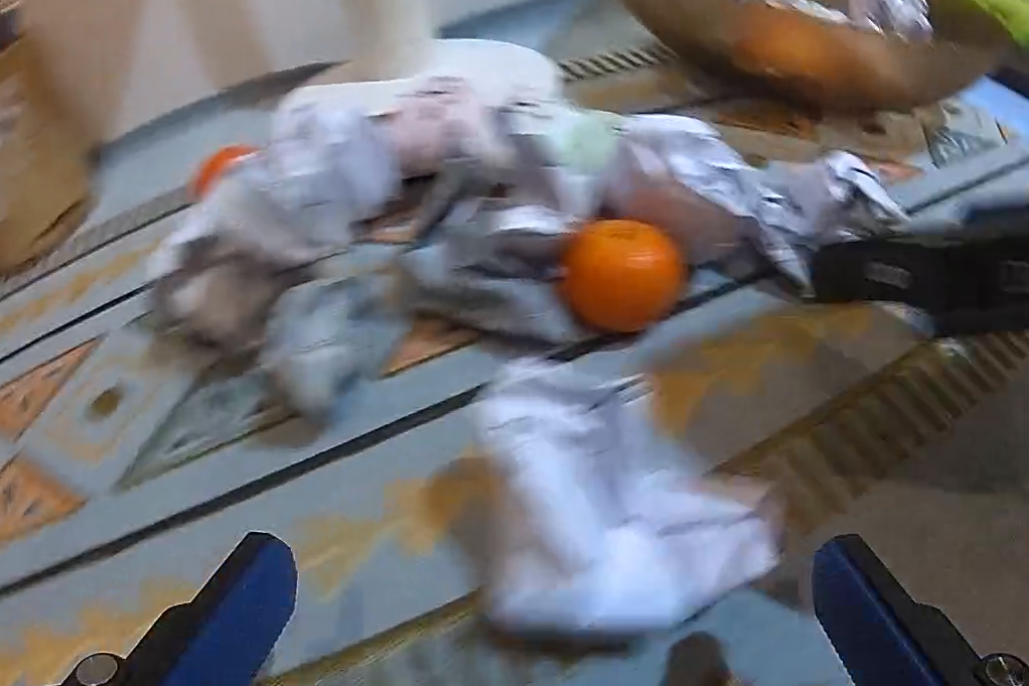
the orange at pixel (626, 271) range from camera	182 millimetres.
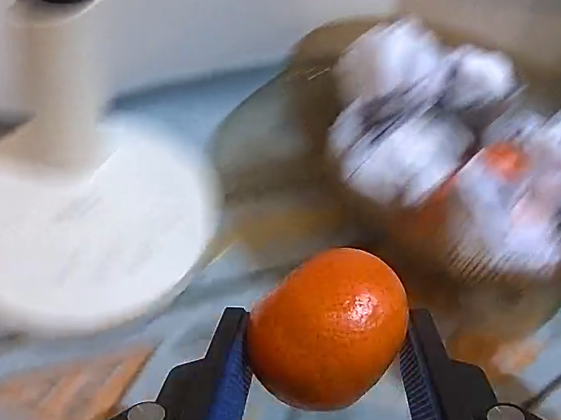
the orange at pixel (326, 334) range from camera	98 millimetres.
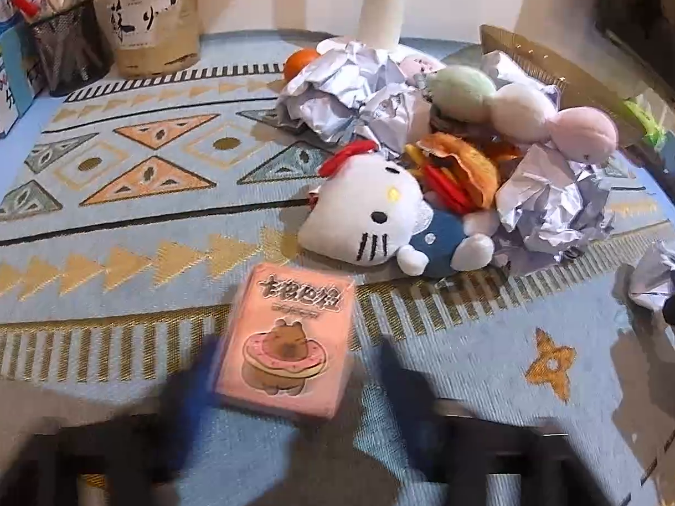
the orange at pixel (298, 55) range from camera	248 millimetres.
